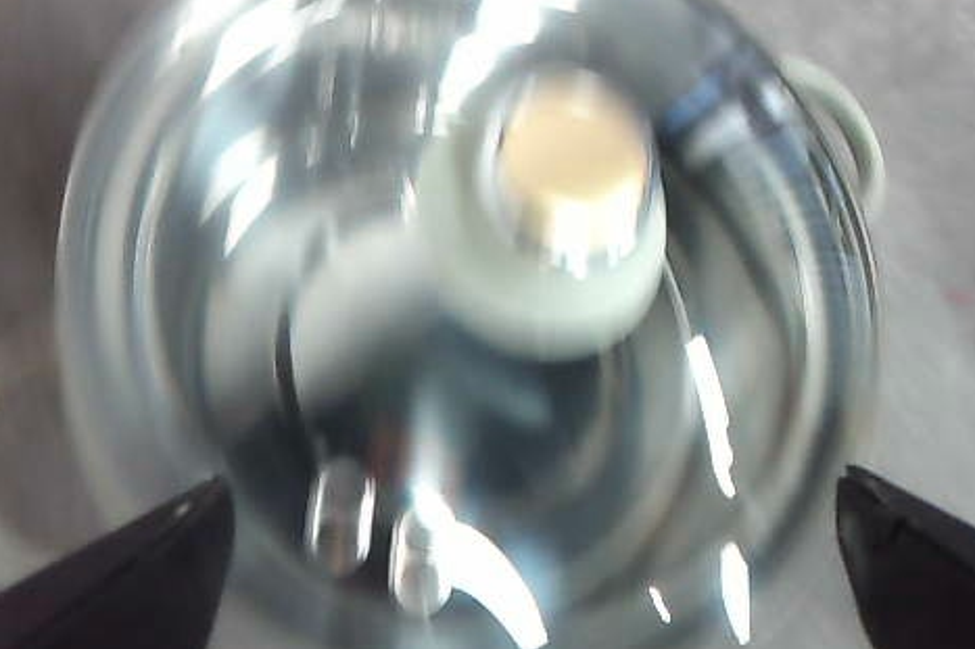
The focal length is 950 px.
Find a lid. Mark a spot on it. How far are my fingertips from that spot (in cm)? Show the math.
Where the fingertips would meet: at (536, 503), depth ≈ 13.3 cm
Lid: at (462, 314), depth ≈ 25.8 cm
Ahead = object depth - fingertip depth = 25.8 - 13.3 = 12.5 cm
Right of the fingertips ≈ -2.0 cm
Down from the fingertips ≈ -2.6 cm
Distance = √(ahead² + right² + down²) = √(12.5² + (-2.0)² + (-2.6)²) = 12.9 cm
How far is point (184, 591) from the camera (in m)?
0.115
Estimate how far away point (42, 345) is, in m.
0.374
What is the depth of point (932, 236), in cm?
50.3
